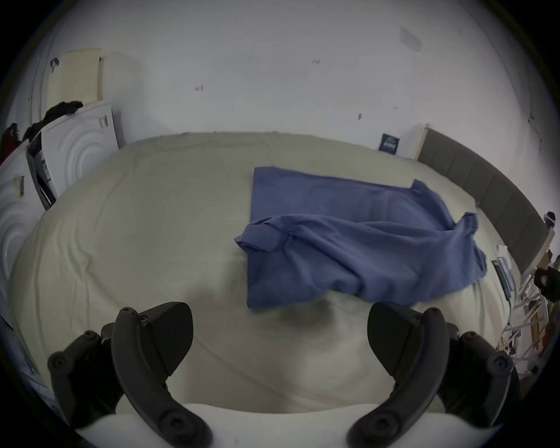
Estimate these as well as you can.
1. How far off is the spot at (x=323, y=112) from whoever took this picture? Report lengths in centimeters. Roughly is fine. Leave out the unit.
83
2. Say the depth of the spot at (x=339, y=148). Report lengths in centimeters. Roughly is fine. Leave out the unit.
58
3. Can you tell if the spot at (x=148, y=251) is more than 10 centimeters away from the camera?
yes
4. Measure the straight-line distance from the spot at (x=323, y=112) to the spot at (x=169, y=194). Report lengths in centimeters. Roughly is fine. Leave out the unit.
96
